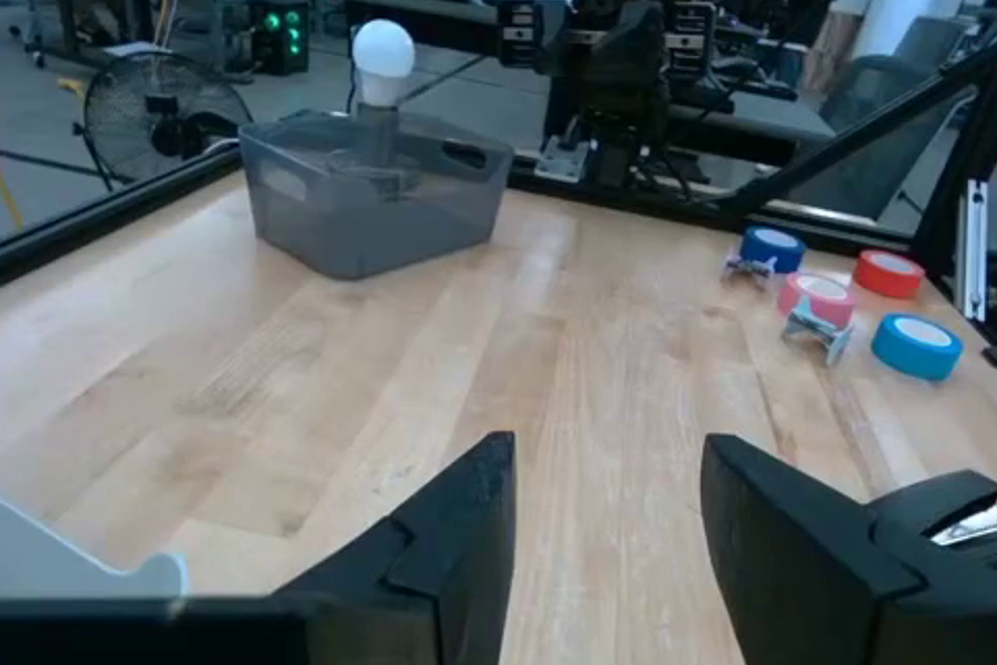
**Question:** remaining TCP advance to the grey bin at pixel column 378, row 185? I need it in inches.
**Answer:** 15.2 in along the approach axis.

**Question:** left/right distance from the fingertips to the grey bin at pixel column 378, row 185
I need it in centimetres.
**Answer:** It's 12.8 cm left.

